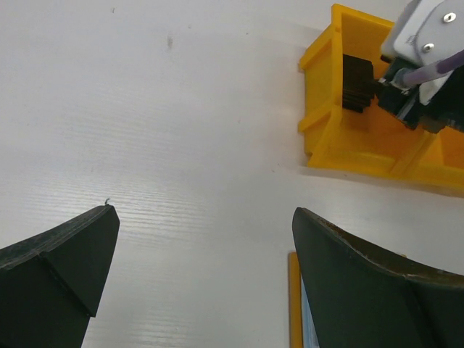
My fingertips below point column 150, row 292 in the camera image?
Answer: no
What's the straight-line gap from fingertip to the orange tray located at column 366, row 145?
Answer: about 336mm
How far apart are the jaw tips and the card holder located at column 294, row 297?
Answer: about 235mm
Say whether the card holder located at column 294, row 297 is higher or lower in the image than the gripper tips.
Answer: lower
